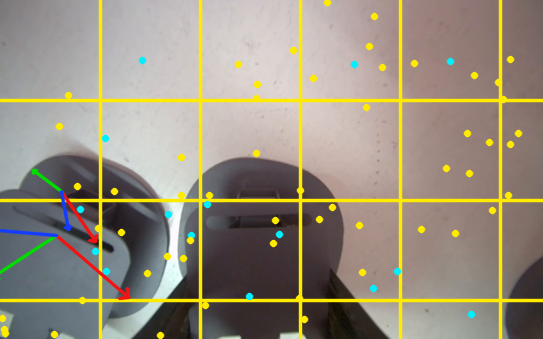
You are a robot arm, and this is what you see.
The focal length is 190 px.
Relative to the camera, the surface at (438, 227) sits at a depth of 3.7 inches.
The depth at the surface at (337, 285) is 3.0 inches.
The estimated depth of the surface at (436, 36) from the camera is 3.3 inches.
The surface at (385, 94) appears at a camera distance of 3.4 inches.
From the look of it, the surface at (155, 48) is 3.5 inches from the camera.
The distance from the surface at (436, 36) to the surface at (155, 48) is 4.9 inches.
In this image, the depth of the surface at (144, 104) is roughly 3.6 inches.
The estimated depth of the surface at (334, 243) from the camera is 3.7 inches.
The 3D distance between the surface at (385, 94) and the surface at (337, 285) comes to 3.2 inches.
